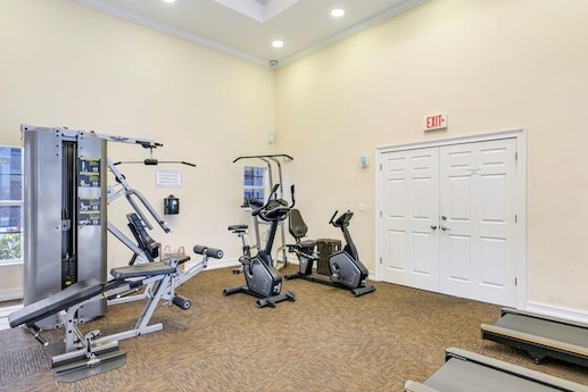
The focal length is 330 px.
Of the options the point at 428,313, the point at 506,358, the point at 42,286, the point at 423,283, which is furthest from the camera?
the point at 423,283

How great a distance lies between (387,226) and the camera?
5390mm

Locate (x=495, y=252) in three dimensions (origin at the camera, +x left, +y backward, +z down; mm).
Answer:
(-2589, -4246, 737)

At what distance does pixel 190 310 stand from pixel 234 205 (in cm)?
293

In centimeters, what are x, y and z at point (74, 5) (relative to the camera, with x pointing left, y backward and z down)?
(317, -495, -275)

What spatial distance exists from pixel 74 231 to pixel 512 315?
465 cm

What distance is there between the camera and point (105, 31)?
5188mm

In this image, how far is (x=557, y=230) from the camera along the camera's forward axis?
3.78 m

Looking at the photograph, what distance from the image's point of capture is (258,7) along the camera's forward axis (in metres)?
5.65

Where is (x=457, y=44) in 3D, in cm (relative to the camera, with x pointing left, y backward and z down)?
(-224, -465, -206)

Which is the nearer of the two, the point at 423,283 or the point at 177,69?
the point at 423,283

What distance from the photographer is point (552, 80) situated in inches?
153

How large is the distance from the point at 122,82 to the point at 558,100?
5.93m

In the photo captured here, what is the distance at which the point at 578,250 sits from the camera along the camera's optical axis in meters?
3.63

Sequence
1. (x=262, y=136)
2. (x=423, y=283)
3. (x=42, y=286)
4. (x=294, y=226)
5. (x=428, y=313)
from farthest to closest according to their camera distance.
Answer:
(x=262, y=136) → (x=294, y=226) → (x=423, y=283) → (x=428, y=313) → (x=42, y=286)

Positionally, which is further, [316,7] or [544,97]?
[316,7]

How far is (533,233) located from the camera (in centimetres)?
394

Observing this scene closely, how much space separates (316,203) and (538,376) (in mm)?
4619

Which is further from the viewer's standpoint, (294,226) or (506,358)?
(294,226)

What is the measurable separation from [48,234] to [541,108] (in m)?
5.60

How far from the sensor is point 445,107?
4.75m

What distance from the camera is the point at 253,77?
7048 millimetres

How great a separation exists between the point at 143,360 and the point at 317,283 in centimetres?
304
